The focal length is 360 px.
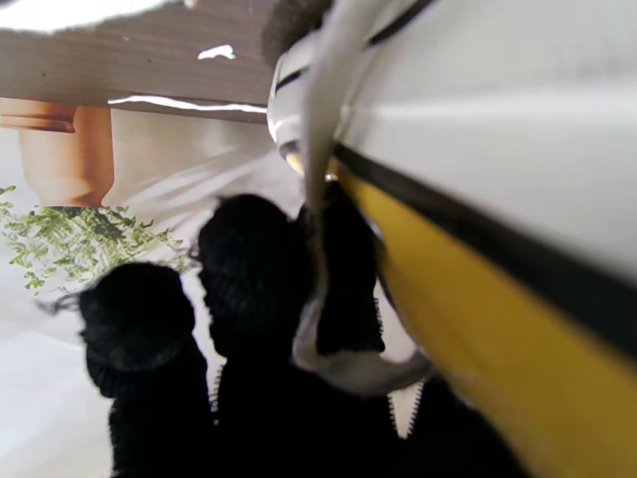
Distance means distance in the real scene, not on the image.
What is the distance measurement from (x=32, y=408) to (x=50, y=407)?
17 millimetres

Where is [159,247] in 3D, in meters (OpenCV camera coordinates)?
(-0.184, 0.010, 0.412)

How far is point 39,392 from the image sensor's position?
384mm

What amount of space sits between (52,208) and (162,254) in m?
0.117

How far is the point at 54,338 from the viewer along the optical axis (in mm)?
383

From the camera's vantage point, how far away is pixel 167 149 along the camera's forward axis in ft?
1.296

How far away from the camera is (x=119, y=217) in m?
0.390

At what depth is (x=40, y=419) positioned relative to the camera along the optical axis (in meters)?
0.388

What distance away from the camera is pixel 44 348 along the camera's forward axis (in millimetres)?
380

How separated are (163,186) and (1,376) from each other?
0.263m

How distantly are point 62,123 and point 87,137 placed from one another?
23mm

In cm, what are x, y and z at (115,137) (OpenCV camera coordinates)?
(-21.1, -10.6, 37.0)

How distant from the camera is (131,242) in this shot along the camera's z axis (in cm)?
39.8

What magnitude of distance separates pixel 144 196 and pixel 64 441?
29.9 cm

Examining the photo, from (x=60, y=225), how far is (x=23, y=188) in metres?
0.047

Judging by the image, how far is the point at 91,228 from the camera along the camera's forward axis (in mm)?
380

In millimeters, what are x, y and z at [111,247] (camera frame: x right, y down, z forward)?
(-229, 9, 391)

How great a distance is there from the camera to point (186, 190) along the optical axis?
0.414 m
